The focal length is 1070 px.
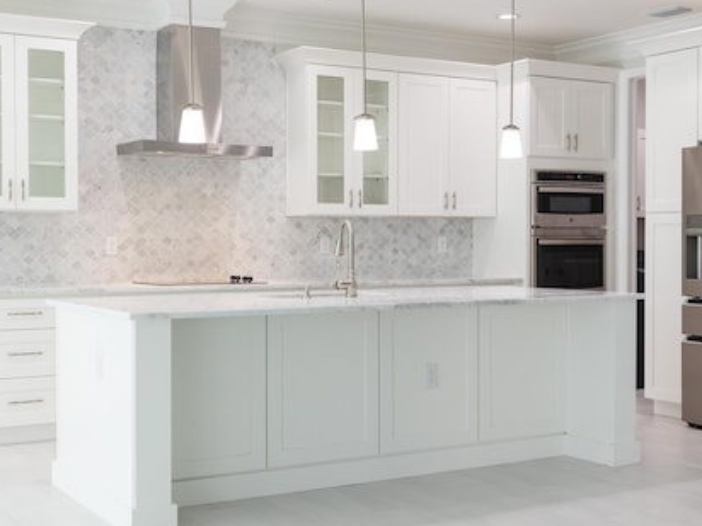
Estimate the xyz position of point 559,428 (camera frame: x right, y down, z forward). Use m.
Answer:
(1.06, 0.84, 5.39)

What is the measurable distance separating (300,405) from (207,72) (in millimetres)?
2706

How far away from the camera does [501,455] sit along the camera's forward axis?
5181 millimetres

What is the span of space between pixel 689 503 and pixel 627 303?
1.11m

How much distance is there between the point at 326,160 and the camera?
7.00 m

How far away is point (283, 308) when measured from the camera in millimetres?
4122

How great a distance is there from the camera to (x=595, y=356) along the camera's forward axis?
5234 mm

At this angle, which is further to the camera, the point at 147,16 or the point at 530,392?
the point at 147,16

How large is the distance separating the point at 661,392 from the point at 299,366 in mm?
3004

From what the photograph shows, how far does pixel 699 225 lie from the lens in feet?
19.9

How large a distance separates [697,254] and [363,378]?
2412 millimetres

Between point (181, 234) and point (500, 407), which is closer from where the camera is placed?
point (500, 407)

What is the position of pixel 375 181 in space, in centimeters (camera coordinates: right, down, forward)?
(17, -55, 717)

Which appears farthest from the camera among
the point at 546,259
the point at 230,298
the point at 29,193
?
the point at 546,259

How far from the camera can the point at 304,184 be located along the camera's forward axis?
6.96 meters

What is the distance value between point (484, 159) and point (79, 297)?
3064mm

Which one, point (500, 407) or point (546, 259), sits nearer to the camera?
point (500, 407)

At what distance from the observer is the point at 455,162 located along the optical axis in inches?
294

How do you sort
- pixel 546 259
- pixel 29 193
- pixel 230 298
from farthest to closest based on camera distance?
pixel 546 259, pixel 29 193, pixel 230 298

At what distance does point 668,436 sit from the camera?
592 cm

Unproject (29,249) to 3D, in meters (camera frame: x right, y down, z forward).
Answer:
(-1.91, -0.08, 6.41)

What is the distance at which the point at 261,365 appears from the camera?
4529 millimetres

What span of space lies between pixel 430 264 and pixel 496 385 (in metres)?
2.70
